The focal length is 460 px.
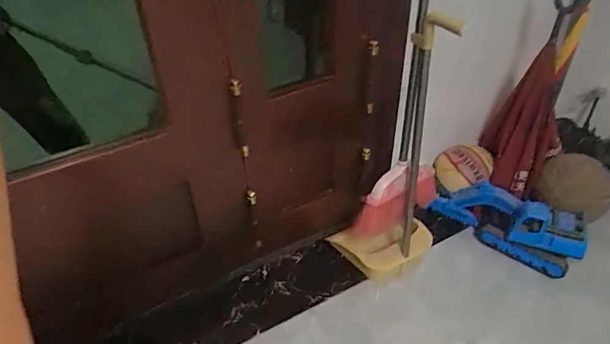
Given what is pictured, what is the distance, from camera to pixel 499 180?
5.040 ft

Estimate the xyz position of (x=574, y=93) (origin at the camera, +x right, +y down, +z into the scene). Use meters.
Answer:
(0.926, -0.270, 1.599)

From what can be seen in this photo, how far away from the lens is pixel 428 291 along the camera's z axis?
1363mm

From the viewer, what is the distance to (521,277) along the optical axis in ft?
4.781

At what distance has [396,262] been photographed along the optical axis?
54.65 inches

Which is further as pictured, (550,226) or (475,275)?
(475,275)

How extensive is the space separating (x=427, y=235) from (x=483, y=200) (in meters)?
0.215

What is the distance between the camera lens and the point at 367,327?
134.1 cm

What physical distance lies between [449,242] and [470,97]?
0.481 meters

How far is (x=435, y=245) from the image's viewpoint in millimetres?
1544

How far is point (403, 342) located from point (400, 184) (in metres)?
0.455

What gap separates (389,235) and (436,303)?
0.766 ft

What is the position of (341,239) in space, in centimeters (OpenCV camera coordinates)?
(11.5, 20.9, 144.9)

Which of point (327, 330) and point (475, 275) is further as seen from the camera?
point (475, 275)

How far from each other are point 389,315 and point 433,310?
0.129 m

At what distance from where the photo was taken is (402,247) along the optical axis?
4.528 ft

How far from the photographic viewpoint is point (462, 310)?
131.8 cm

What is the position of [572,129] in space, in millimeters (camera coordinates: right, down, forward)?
(955, -152, 1661)

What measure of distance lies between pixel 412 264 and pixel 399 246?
2.62 inches

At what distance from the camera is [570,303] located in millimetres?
1272
